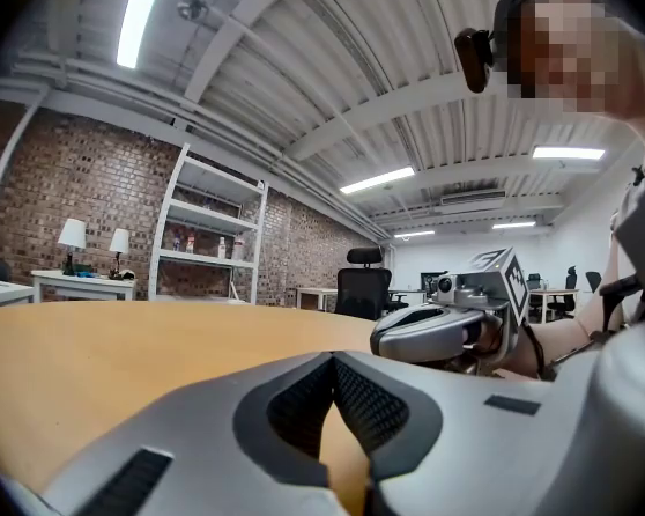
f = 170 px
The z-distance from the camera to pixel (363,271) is 1.48 m.
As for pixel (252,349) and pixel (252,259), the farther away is pixel (252,259).
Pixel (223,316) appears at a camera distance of 0.47 m.
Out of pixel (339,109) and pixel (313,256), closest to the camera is pixel (339,109).
